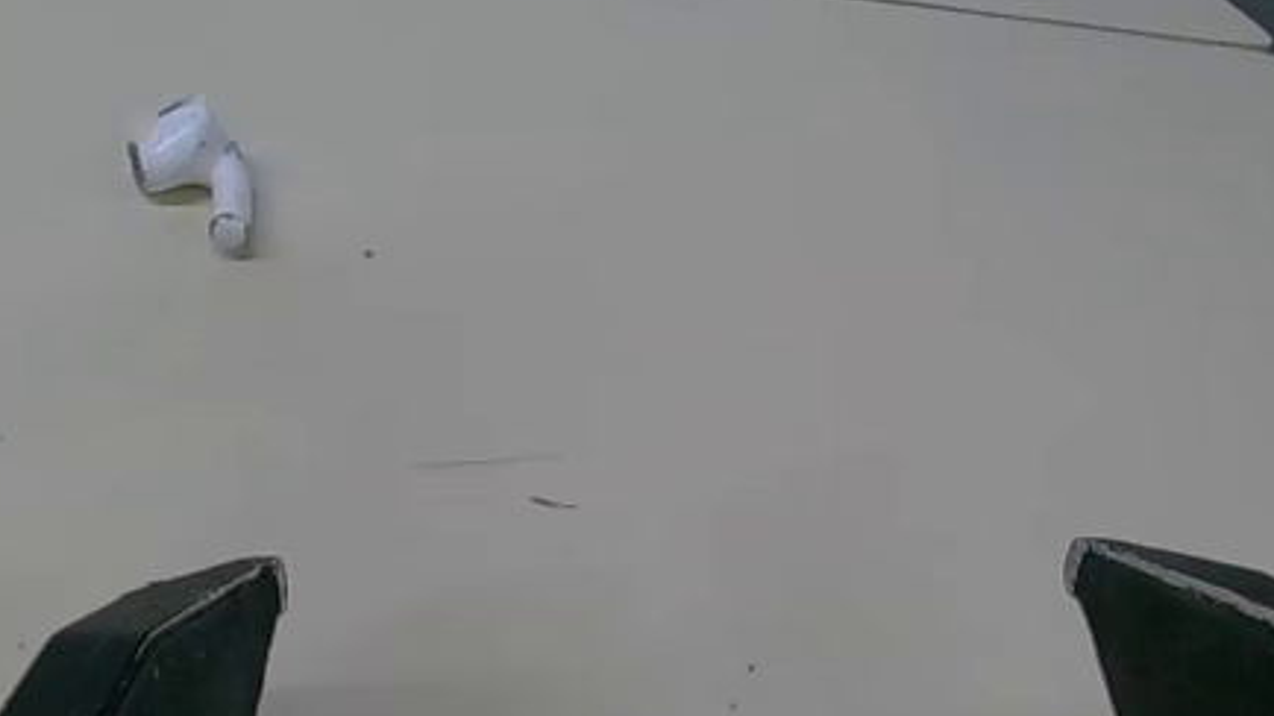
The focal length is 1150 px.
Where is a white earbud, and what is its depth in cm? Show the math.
Location: (186, 148)
Endpoints: (156, 120), (246, 247)
Size in pixels = √((246 - 156)² + (247 - 120)²) = 156 px
Actual size ≈ 2.6 cm
Depth = focal length × actual size / size in pixels = 1150 × 2.6 / 156 = 19.2 cm
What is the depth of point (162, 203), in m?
0.19
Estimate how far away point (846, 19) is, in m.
0.30
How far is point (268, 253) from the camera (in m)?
0.18
